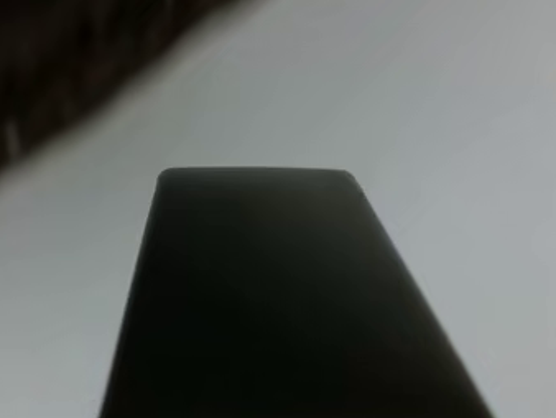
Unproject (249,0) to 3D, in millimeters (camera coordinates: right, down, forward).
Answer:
(-7, -53, 258)

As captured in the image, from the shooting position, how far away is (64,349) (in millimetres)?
278

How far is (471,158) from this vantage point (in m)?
0.28

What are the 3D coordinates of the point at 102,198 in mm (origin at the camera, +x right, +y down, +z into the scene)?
(-47, -3, 268)

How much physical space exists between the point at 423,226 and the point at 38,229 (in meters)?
0.11

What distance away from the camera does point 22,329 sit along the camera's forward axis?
0.28 m

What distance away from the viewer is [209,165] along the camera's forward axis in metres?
0.27

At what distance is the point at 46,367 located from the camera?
0.914ft

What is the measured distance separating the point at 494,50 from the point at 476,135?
23mm

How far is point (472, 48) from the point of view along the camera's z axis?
0.882ft

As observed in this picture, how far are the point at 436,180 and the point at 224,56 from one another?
68 mm

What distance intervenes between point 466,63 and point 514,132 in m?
0.02

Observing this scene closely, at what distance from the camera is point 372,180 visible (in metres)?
0.28

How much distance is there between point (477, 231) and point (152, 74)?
0.10 meters

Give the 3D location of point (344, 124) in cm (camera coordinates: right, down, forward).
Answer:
(1.8, -2.3, 27.1)

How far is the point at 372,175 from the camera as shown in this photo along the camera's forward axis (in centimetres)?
27.5

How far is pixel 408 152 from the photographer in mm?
275

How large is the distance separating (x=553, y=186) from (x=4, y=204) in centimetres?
15.1
